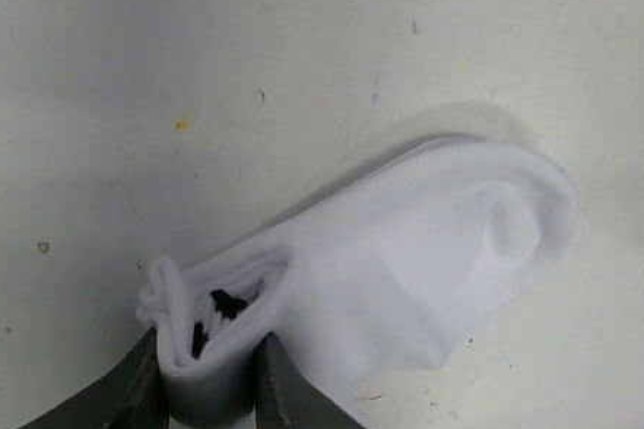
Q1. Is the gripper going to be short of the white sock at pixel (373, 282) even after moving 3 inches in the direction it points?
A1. no

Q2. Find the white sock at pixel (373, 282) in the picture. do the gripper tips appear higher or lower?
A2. lower

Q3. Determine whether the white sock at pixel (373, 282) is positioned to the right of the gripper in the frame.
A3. yes

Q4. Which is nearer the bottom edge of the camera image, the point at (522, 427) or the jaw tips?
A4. the point at (522, 427)

